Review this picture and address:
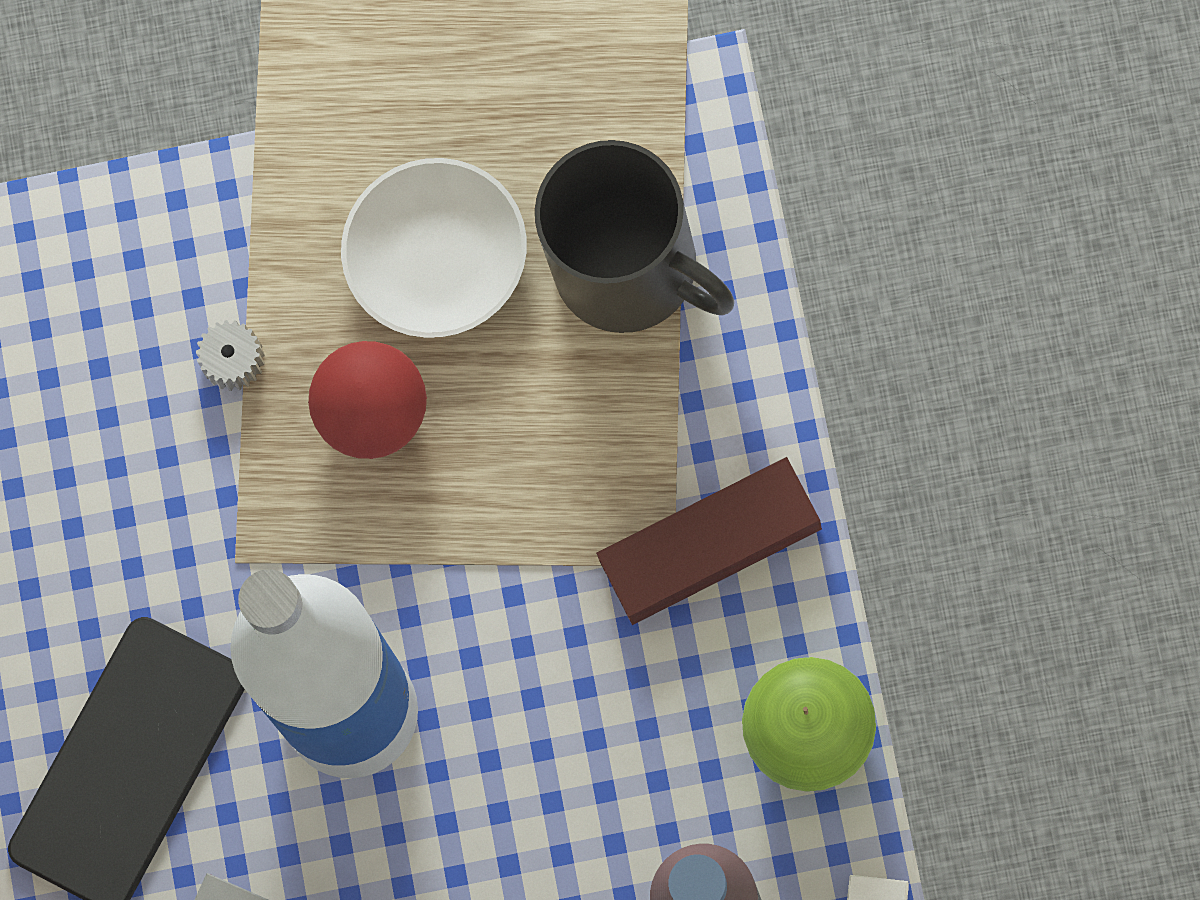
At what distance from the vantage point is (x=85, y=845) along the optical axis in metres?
2.678

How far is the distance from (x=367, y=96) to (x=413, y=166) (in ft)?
0.207

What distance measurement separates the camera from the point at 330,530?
8.911ft

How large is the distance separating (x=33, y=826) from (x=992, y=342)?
1164mm

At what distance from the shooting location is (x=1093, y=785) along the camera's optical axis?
3538 mm

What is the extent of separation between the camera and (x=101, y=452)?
274.2 centimetres

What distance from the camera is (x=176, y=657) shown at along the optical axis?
270.0 cm

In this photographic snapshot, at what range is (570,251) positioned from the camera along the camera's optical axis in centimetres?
273.9

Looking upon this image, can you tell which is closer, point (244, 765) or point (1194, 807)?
point (244, 765)

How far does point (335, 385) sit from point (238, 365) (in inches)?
3.17

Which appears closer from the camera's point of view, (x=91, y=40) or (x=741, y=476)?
(x=741, y=476)

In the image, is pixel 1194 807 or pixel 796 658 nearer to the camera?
pixel 796 658

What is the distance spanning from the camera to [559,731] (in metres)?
2.678

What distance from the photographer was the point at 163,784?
2683 mm

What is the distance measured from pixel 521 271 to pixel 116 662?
0.319m

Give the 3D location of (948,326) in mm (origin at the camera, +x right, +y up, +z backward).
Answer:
(265, 94, -3633)

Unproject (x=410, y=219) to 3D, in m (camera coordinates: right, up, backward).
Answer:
(-0.109, 0.133, -2.753)

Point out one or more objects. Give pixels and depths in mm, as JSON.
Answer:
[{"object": "mug", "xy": [621, 239], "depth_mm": 2739}, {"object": "gear", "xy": [225, 346], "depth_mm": 2730}]
